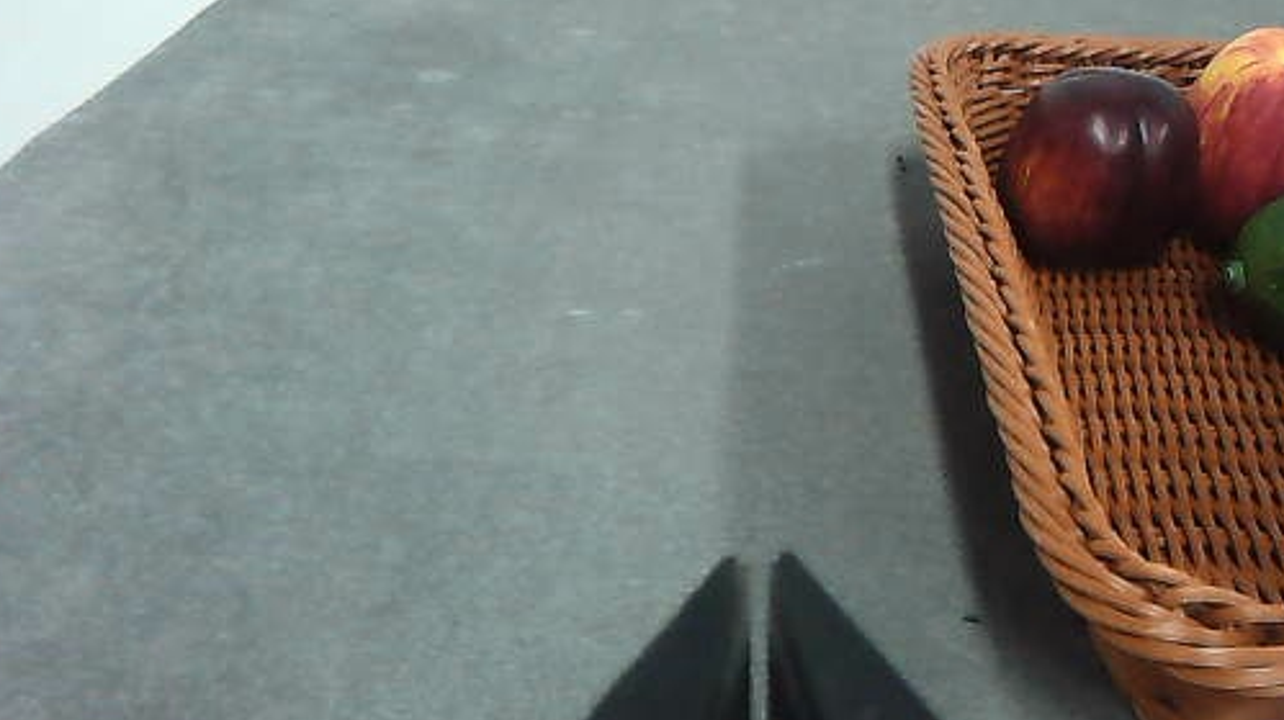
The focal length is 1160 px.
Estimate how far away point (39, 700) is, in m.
0.240
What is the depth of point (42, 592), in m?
0.264
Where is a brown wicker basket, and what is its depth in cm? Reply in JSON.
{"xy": [1166, 443], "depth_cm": 31.5}
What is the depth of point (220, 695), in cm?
24.4
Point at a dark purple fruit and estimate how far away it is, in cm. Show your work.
Location: (1097, 178)
Endpoints: (1002, 167), (1197, 167)
Size in the image = 1197 - 1002 = 195 px
Physical size: about 6.1 cm
Depth = focal length * physical size / size in the image = 1160 * 6.1 / 195 = 36.3 cm
